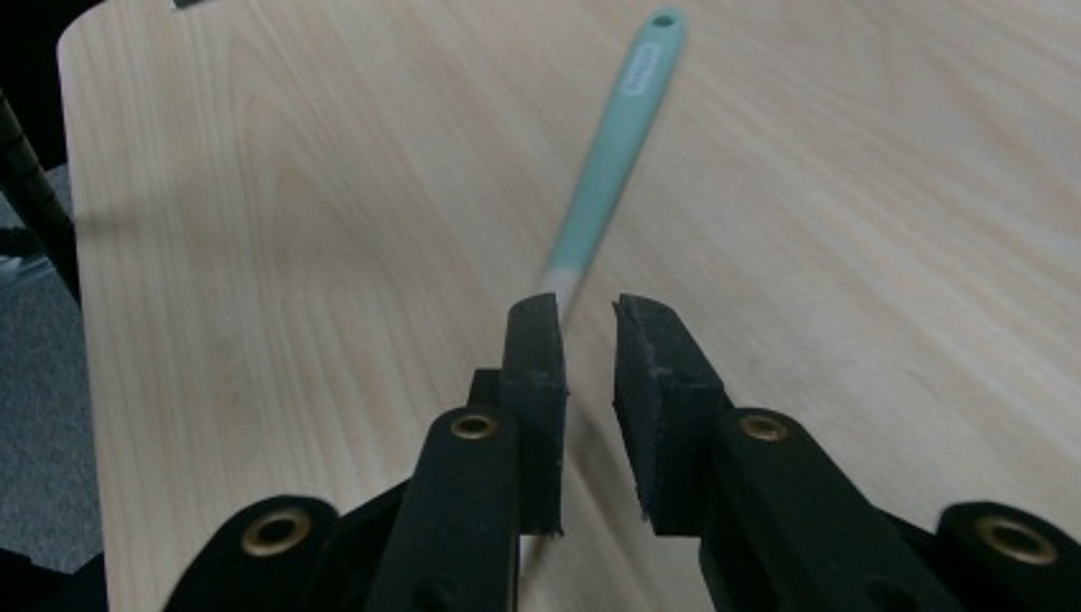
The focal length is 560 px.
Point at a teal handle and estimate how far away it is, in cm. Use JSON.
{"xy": [636, 95], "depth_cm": 16.6}
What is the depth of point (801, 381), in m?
0.124
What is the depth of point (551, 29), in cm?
19.4
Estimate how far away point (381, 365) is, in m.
0.140
